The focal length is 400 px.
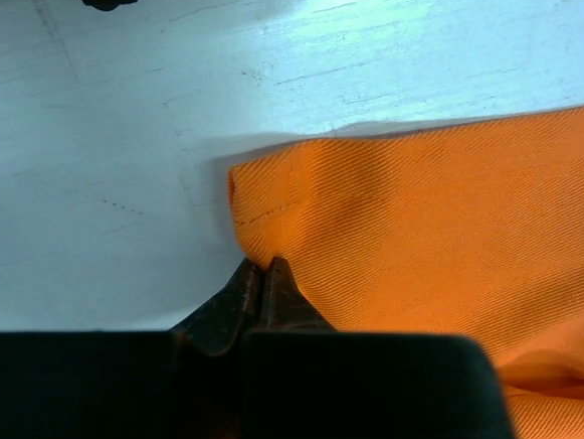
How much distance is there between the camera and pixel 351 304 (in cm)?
15.4

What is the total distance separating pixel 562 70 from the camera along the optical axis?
143mm

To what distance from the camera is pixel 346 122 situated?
0.136 meters

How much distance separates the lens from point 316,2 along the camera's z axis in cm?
11.8

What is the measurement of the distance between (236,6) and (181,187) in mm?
59

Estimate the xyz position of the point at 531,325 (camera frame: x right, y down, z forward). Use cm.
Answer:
(10.2, 4.5, 17.0)

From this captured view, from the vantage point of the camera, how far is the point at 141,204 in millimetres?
134

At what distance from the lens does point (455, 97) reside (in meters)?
0.140

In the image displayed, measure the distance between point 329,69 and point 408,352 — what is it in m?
0.111

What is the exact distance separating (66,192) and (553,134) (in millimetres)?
176

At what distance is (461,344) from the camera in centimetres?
3.5

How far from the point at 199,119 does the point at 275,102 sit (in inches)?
0.99

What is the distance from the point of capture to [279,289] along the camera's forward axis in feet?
0.354

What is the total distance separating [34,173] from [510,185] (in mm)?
169

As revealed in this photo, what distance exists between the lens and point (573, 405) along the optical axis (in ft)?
0.576

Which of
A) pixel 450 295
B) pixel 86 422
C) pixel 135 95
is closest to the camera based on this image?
pixel 86 422

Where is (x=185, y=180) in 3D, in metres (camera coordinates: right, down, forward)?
(-0.036, -0.013, 0.133)

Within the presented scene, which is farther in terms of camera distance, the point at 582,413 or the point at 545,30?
the point at 582,413

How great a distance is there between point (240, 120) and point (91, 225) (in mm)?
62

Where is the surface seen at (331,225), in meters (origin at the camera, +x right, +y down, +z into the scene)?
(0.014, 0.002, 0.145)

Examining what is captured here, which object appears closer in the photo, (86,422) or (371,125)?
(86,422)

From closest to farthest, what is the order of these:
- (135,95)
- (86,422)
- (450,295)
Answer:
(86,422), (135,95), (450,295)

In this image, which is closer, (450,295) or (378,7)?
(378,7)
